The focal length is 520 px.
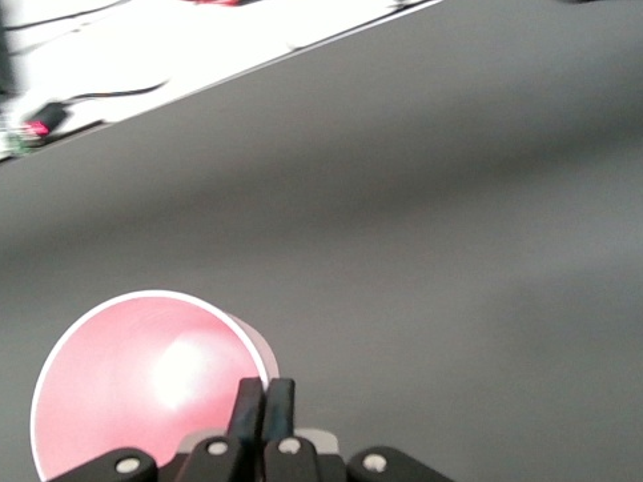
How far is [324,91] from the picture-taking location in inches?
21.48

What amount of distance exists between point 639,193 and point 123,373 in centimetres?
49.1

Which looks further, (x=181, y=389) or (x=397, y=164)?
(x=397, y=164)

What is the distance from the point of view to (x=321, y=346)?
1.778 feet

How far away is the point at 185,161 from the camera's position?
568 mm

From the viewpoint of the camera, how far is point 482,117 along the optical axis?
1.713 feet

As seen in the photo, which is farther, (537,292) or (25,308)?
(25,308)

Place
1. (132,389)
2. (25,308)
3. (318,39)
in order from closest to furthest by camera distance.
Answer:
(132,389) < (318,39) < (25,308)

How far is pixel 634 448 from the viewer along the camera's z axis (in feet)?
1.63

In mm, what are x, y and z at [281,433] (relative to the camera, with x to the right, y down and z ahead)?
(-10, 49, 130)

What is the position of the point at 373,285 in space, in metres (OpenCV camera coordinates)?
(0.053, 0.046, 0.535)

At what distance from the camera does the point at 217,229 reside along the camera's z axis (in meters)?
0.56

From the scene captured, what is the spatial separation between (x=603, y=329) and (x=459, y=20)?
333 millimetres

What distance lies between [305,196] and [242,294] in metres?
0.13

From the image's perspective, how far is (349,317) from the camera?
0.54 m

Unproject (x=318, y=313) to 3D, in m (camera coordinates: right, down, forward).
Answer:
(-0.003, 0.076, 0.543)

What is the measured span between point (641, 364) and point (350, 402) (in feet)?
0.91

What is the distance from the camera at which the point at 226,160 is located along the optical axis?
0.56 m

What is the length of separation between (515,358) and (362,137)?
268 mm

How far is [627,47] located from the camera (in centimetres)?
50.4

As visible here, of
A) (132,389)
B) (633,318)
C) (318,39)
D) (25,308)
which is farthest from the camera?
(25,308)

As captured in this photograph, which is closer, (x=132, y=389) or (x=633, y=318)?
(x=132, y=389)

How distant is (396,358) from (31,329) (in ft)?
1.40
